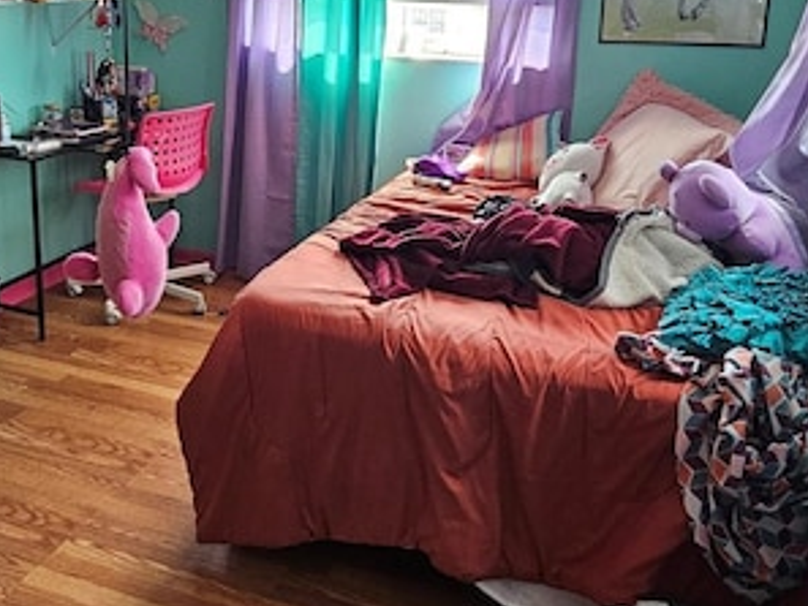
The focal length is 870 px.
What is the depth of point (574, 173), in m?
3.158
